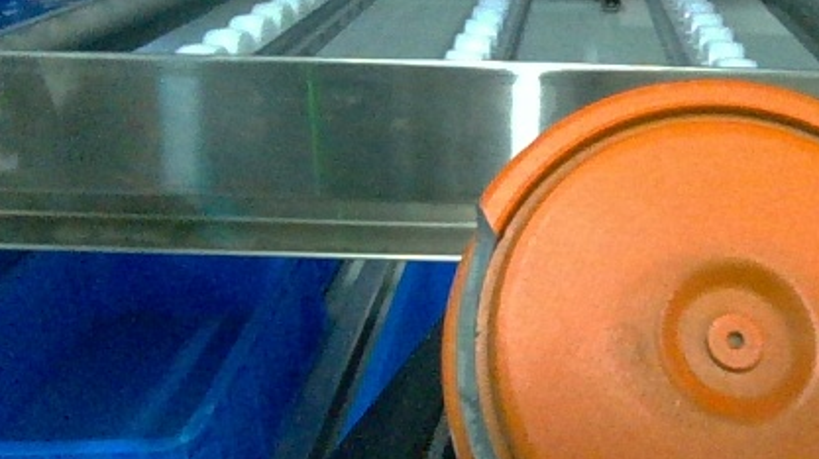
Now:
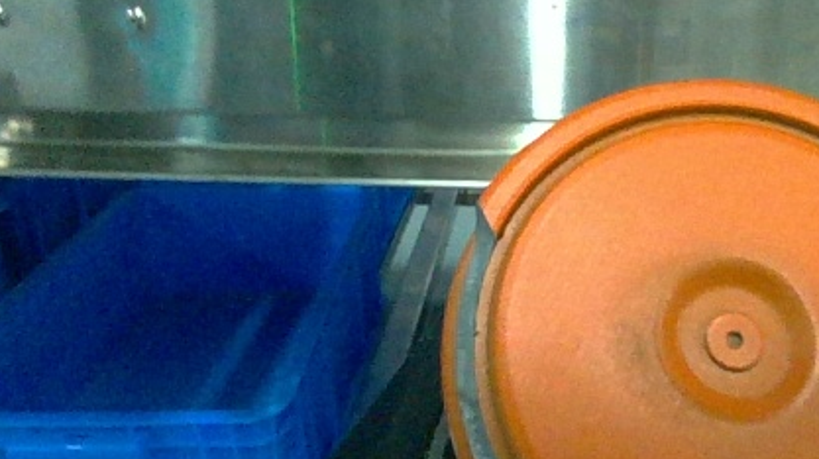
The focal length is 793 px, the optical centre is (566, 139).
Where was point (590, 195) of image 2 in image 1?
moved
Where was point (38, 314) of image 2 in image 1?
out of view
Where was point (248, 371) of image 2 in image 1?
[189, 394]
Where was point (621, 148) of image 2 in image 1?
moved
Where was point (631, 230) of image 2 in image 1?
moved
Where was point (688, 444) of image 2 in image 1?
moved
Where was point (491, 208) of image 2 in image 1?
on the gripper
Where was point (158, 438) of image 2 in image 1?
out of view
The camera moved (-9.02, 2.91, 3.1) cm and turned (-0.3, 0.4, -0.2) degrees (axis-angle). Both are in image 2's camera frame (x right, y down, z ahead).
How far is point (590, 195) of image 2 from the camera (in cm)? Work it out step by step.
Same point in image 1: it moved, so can't triangulate
Depth by eye ≈ 6.6 cm
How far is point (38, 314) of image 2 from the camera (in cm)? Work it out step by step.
Same point in image 1: out of view, so can't triangulate
Depth by eye ≈ 78.4 cm
